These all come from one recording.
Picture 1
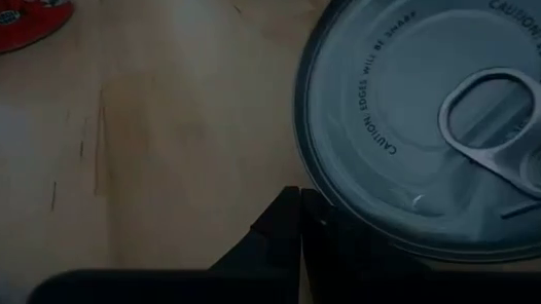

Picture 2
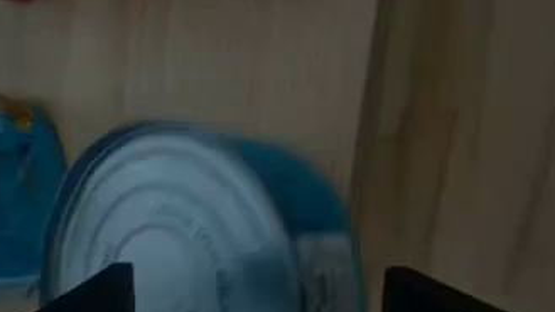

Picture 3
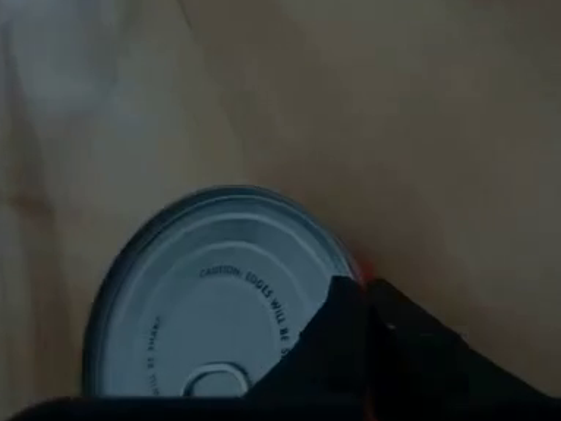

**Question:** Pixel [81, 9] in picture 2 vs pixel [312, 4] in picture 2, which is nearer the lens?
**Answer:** Pixel [312, 4] in picture 2

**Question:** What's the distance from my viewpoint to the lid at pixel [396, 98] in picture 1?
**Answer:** 11.4 centimeters

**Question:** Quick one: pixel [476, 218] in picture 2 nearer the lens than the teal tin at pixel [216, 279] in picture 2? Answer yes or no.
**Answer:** No

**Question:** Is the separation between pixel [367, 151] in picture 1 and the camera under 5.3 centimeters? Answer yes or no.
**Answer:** No

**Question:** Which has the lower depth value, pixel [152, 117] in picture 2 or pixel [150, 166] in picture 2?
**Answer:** Pixel [150, 166] in picture 2

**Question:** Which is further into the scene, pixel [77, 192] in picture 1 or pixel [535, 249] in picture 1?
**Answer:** Pixel [77, 192] in picture 1

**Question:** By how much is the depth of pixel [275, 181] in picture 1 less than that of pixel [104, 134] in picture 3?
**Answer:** 10.8 centimeters

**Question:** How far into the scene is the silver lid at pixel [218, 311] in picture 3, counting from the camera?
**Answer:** 12.7 centimeters

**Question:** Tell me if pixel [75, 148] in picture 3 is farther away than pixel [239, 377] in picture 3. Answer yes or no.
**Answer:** Yes

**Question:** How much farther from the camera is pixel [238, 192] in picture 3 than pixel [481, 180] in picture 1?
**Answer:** 3.4 centimeters

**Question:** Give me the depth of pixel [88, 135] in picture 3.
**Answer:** 24.7 centimeters

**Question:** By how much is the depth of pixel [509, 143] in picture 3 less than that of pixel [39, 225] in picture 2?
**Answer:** 5.5 centimeters

